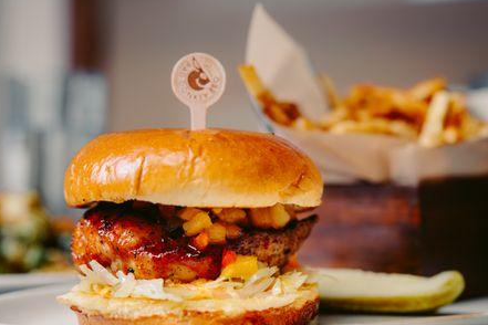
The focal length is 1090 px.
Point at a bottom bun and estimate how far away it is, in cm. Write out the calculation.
Location: (206, 320)
Edges: (80, 324), (317, 313)
Size in pixels = √((317 - 80)² + (324 - 313)²) = 237 px
Real size ≈ 9.9 cm
Depth = focal length × real size / size in pixels = 1090 × 9.9 / 237 = 45.5 cm
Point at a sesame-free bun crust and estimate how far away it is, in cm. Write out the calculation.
Location: (193, 170)
Edges: (69, 168), (319, 173)
Size in pixels = √((319 - 69)² + (173 - 168)²) = 250 px
Real size ≈ 10.6 cm
Depth = focal length × real size / size in pixels = 1090 × 10.6 / 250 = 46.2 cm
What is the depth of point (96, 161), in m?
0.48
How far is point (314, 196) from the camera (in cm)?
48.8
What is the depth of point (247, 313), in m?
0.45
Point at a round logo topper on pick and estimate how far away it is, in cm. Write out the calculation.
Location: (198, 84)
Edges: (197, 129), (198, 52)
Size in pixels = √((198 - 197)² + (129 - 52)²) = 77 px
Real size ≈ 3.5 cm
Depth = focal length × real size / size in pixels = 1090 × 3.5 / 77 = 49.5 cm
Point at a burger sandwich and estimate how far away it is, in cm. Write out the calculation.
Location: (191, 232)
Edges: (74, 232), (311, 228)
Size in pixels = √((311 - 74)² + (232 - 228)²) = 237 px
Real size ≈ 10.2 cm
Depth = focal length × real size / size in pixels = 1090 × 10.2 / 237 = 46.9 cm
